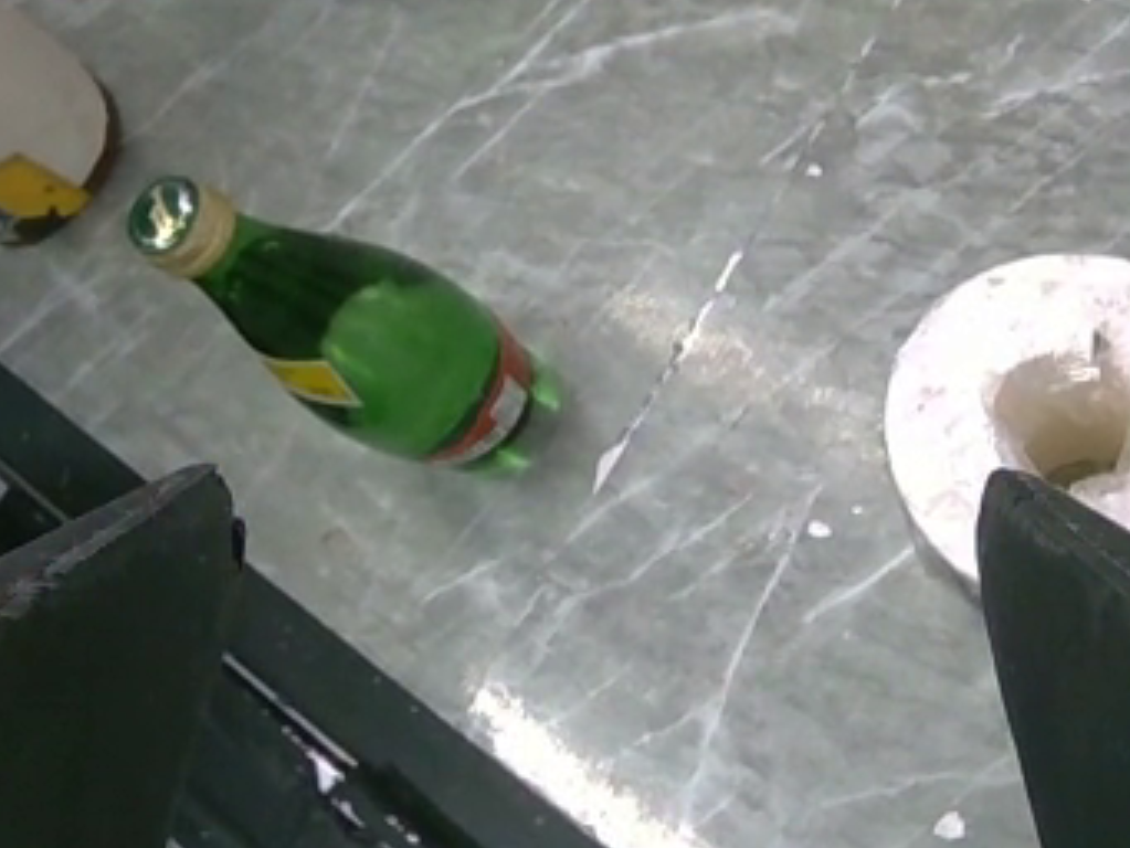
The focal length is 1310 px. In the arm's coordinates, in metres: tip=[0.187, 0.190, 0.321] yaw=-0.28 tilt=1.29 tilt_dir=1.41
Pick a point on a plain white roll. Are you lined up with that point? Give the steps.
Plain white roll: pixel (1081, 372)
Going straight down, the gripper lands at: (1012, 743)
Error right in the image ≈ 0.042 m
Error up in the image ≈ 0.084 m
Image right, in the arm's axes = (cos(yaw), sin(yaw)) = (cos(-0.28), sin(-0.28)) = (0.961, -0.276)
Image up, in the arm's axes = (-sin(yaw), cos(yaw)) = (0.276, 0.961)
Move = error right * image right + error up * image up = 0.042 * (0.961, -0.276) + 0.084 * (0.276, 0.961) = (0.064, 0.069) m
Target = tip + move = (0.187, 0.190) + (0.064, 0.069) = (0.251, 0.259) m
Distance to move = sqrt(0.064^2 + 0.069^2) = 0.094 m
Lined up (within 0.02 m)? 0.094 >= 0.02, so no
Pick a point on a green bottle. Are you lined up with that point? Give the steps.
Green bottle: pixel (362, 329)
Going straight down, the gripper lands at: (1012, 743)
Error right in the image ≈ -0.178 m
Error up in the image ≈ 0.128 m
Image right, in the arm's axes = (cos(yaw), sin(yaw)) = (cos(-0.28), sin(-0.28)) = (0.961, -0.276)
Image up, in the arm's axes = (-sin(yaw), cos(yaw)) = (0.276, 0.961)
Move = error right * image right + error up * image up = -0.178 * (0.961, -0.276) + 0.128 * (0.276, 0.961) = (-0.136, 0.172) m
Target = tip + move = (0.187, 0.190) + (-0.136, 0.172) = (0.051, 0.362) m
Distance to move = sqrt((-0.136)^2 + 0.172^2) = 0.219 m
Lined up (within 0.02 m)? 0.219 >= 0.02, so no
